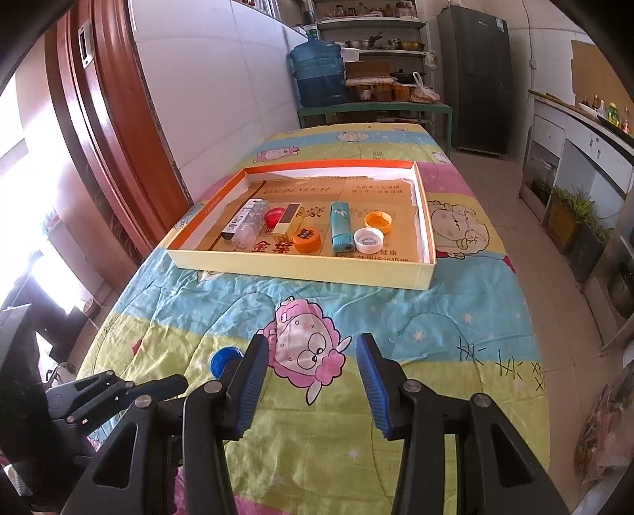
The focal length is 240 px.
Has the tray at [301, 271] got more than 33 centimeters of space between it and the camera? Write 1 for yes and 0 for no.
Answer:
0
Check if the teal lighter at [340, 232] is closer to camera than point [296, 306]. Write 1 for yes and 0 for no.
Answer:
0
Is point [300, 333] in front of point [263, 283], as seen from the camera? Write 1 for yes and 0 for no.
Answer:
1
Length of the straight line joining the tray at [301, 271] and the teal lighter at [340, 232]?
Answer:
6.3 centimeters
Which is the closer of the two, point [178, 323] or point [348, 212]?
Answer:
point [178, 323]
